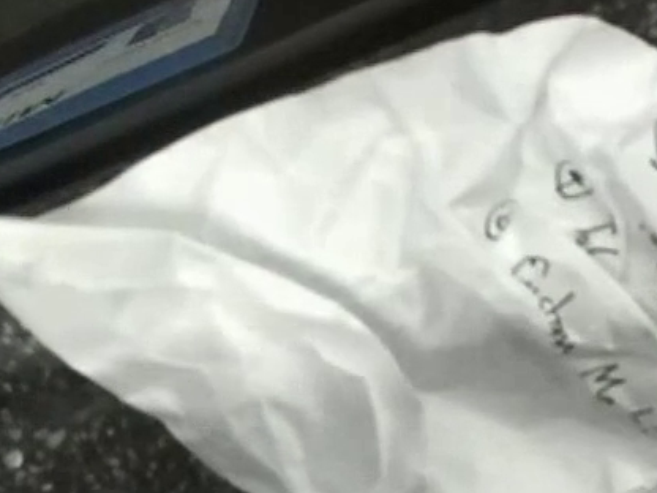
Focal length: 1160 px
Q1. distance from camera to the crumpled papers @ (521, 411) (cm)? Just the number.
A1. 17.5

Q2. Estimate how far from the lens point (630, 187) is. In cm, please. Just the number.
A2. 16.6

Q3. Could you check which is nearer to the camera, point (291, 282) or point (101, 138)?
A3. point (291, 282)

